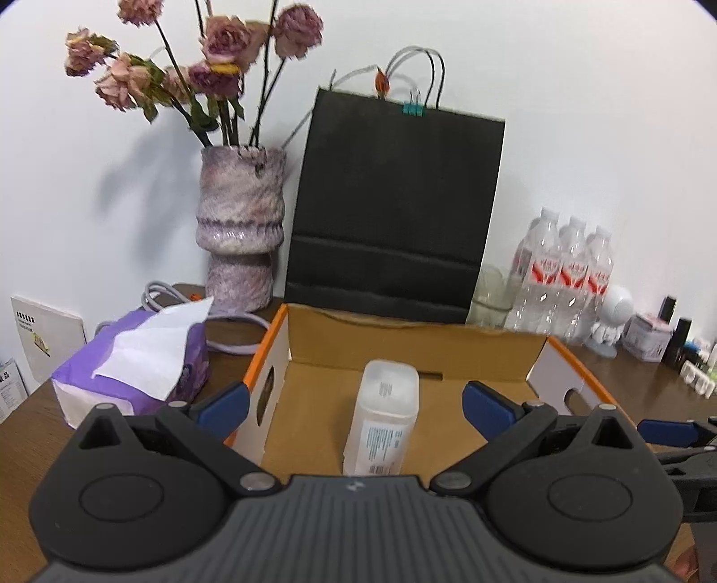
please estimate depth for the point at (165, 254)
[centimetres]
Approximately 56.0 cm.

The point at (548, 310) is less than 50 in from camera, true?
Yes.

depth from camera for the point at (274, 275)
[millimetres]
Approximately 539 mm.

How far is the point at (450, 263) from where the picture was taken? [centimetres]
Approximately 42.4 cm.

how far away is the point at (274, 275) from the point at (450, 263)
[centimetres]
Approximately 28.2 cm.

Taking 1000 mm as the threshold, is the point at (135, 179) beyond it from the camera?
No.

